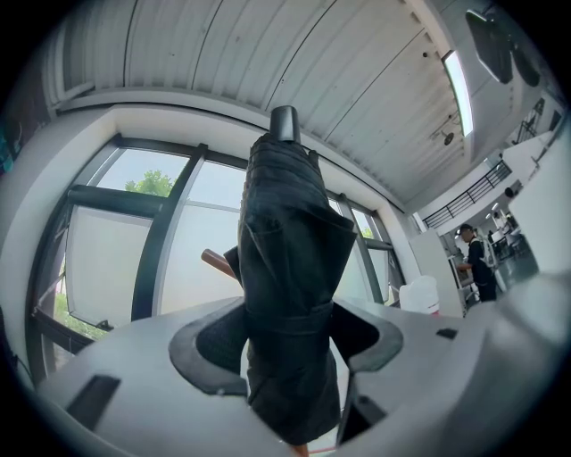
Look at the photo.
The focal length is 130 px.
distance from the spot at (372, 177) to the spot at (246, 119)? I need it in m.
1.733m

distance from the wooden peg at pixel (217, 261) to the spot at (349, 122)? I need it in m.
1.695m

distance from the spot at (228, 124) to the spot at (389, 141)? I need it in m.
1.825m

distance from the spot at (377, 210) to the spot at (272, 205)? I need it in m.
2.498m

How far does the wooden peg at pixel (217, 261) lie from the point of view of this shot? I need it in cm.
16.4cm

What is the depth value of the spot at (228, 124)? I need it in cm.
85.1cm

